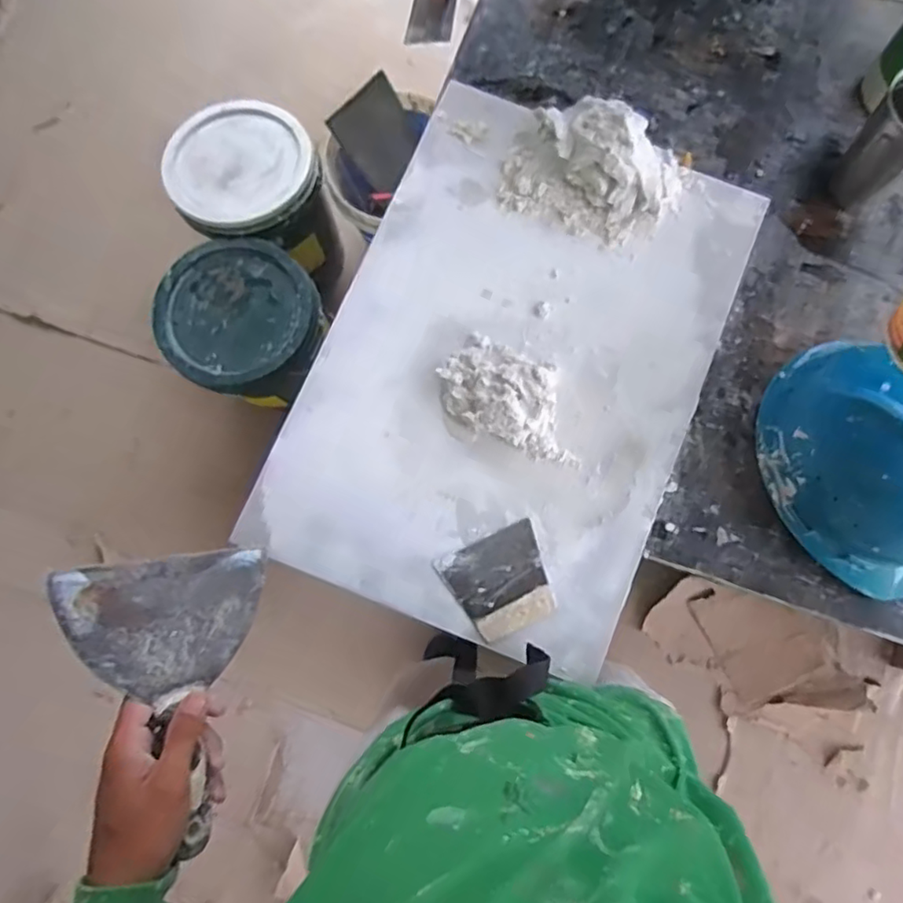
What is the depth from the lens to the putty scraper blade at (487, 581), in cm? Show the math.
Edges: (441, 582), (535, 535)
Real size across the view ≈ 11.0 cm
Size in pixels = √((535 - 441)² + (582 - 535)²) = 105 px
Focal length ≈ 610 px
Distance = focal length · real size / size in pixels = 610 · 11.0 / 105 = 63.9 cm
